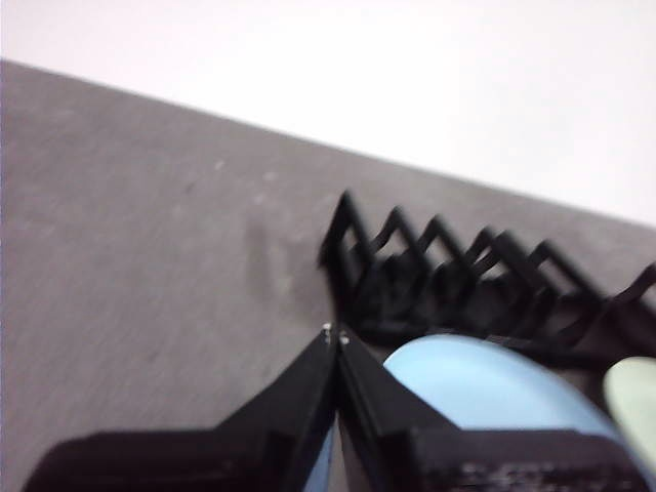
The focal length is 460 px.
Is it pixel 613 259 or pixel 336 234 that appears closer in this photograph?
pixel 336 234

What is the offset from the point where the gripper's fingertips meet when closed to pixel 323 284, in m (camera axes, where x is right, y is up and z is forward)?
(-0.011, -0.008, 0.292)

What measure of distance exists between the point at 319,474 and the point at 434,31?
75.3 centimetres

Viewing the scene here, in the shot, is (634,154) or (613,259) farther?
(634,154)

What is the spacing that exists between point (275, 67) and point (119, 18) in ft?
0.706

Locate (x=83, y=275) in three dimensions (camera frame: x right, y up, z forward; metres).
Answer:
(-0.178, -0.020, 0.330)

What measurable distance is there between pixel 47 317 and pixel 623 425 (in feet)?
1.412

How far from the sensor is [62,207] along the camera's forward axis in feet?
1.272

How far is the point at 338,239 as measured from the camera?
42.8 centimetres

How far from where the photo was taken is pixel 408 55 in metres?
0.739

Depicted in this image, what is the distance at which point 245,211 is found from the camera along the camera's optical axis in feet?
1.616

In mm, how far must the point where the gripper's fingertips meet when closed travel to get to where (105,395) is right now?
186

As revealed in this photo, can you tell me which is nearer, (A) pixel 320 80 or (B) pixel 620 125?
(A) pixel 320 80

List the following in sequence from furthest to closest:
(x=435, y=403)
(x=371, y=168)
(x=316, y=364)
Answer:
1. (x=371, y=168)
2. (x=435, y=403)
3. (x=316, y=364)

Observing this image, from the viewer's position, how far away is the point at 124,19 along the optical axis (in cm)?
62.4

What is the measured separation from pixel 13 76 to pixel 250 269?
44.4 cm

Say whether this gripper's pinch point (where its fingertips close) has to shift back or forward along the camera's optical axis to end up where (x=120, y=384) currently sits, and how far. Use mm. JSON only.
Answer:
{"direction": "forward", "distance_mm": 133}

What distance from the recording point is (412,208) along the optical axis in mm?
655

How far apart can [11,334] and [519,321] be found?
0.372 meters

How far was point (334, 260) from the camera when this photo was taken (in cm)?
42.9

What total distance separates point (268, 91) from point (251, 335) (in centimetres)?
49.1

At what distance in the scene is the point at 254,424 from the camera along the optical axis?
0.080 metres

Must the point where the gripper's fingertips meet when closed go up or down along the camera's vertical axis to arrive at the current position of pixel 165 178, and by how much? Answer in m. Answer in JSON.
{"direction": "up", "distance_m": 0.099}

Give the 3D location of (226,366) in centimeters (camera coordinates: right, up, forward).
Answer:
(-7.1, -7.8, 30.4)

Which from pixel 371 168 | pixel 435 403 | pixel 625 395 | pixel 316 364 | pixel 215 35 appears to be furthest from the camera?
pixel 371 168

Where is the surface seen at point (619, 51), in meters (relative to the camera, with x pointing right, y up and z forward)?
(0.487, 0.335, 0.800)

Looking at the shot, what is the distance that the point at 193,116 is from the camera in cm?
68.1
